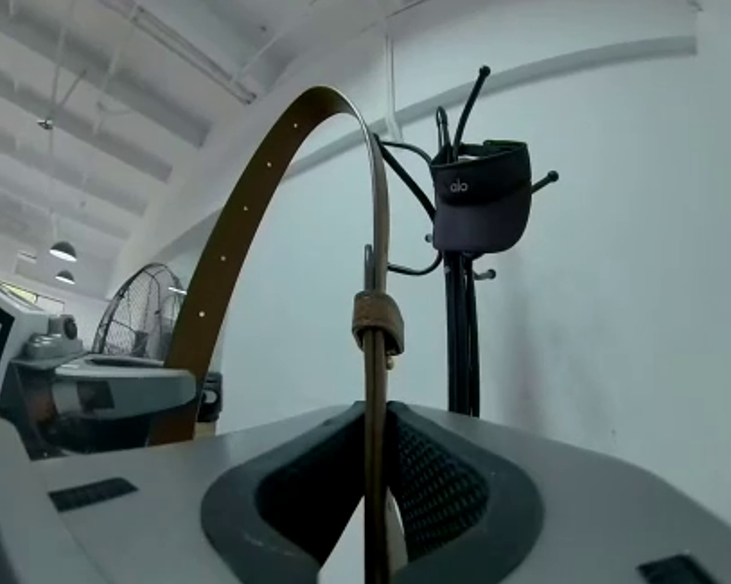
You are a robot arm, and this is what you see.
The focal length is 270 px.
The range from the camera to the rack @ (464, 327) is 41.1 centimetres.
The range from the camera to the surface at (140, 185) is 355.9 centimetres.
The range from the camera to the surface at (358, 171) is 107.7 centimetres.
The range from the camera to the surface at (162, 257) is 283.7 centimetres.
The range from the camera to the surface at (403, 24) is 114.7 centimetres.
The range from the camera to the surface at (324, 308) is 99.8 centimetres.
